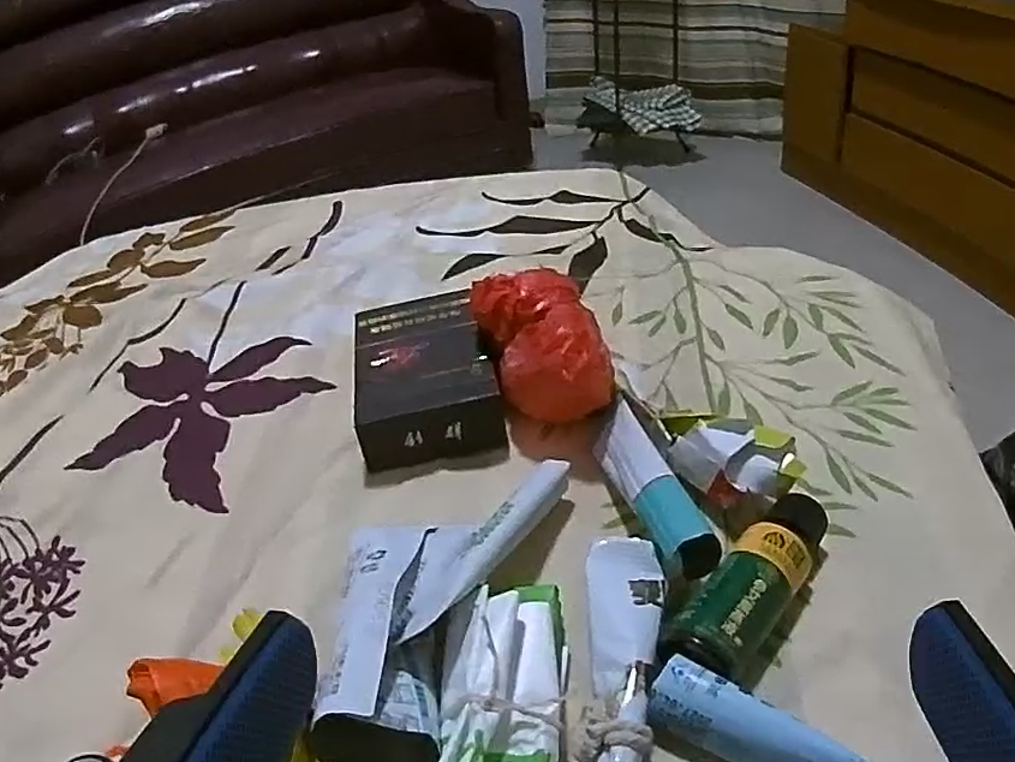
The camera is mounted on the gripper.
Measuring distance in pixels from the image's bottom edge, which of the green bottle at (722, 629) or the dark cigarette pack is farther? The dark cigarette pack.
In pixel coordinates where y counts downward from the top row, which of the dark cigarette pack or the green bottle at (722, 629) has the larger y value? The green bottle.
Suppose the camera were aimed squarely at the dark cigarette pack. Which way, right or left, should it pan to center the green bottle at (722, 629)? Right.
A curtain drawn sideways across the camera's view hides the dark cigarette pack sooner than the green bottle at (722, 629). Was it drawn from the right or left? Left.
